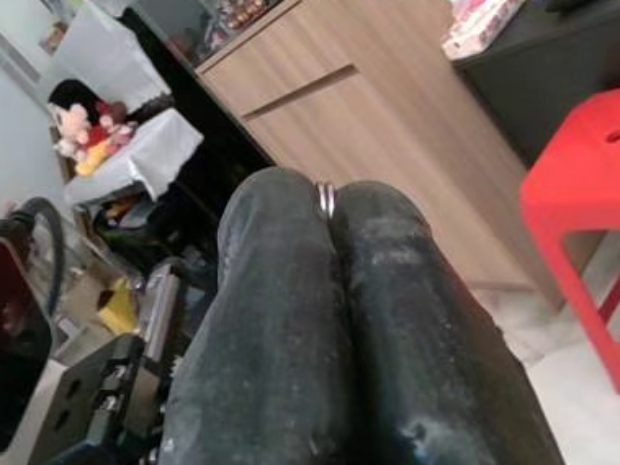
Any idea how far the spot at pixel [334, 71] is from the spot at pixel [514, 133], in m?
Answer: Approx. 0.317m.
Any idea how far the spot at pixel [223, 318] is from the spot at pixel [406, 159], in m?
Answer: Approx. 1.093m.
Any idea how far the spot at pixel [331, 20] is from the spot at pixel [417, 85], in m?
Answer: Approx. 0.177m.
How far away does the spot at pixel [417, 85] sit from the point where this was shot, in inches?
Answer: Approx. 42.1in.
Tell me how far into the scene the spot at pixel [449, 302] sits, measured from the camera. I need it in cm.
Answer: Approx. 6.6cm.
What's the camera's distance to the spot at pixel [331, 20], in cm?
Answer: Approx. 103.1cm.
